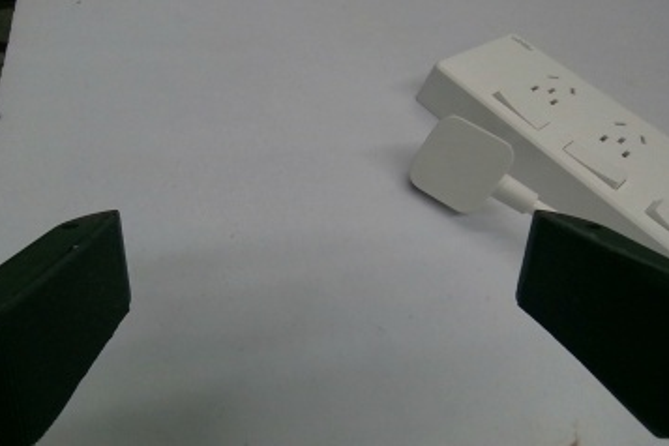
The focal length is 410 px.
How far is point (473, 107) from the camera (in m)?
0.214
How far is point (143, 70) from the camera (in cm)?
20.5
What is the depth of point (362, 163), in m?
0.199
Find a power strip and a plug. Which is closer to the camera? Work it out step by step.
Power strip: at (593, 147), depth ≈ 20.4 cm
Plug: at (461, 163), depth ≈ 17.8 cm
Comparison: 17.8 < 20.4
Closer to the camera: plug
